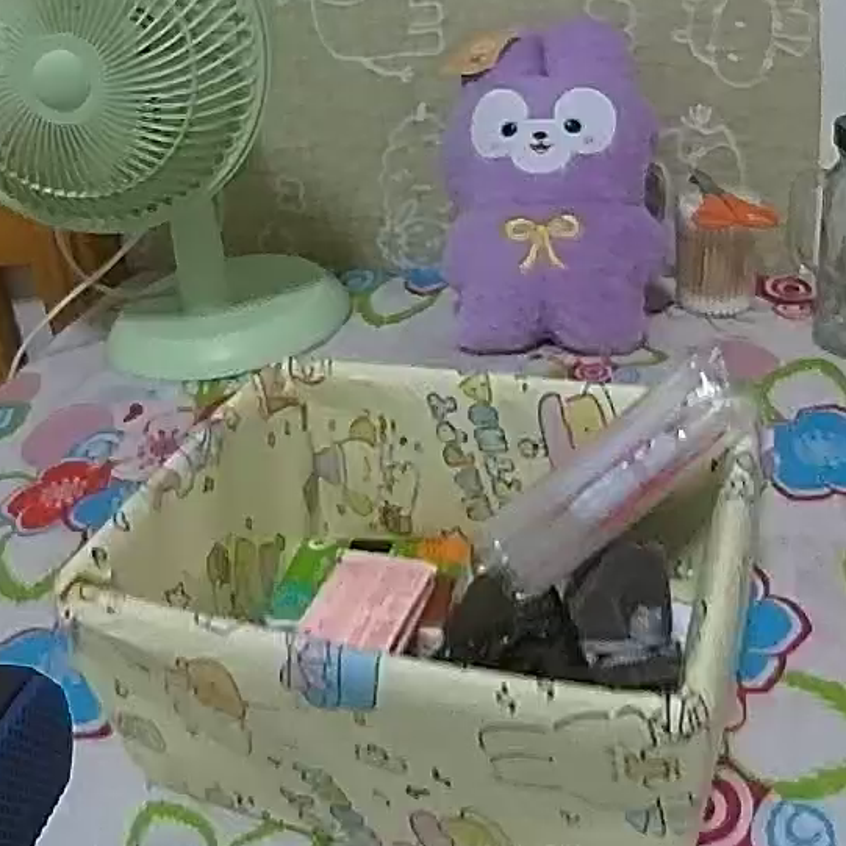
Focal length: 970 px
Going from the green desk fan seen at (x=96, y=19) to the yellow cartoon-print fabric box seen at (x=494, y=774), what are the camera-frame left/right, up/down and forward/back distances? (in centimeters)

Right 20.0 cm / down 29.7 cm / back 20.7 cm

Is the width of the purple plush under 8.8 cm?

No

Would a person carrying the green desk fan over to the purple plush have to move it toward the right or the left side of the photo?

Right

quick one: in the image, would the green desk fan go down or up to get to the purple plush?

Down

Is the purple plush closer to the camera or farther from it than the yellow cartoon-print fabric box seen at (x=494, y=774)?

Farther

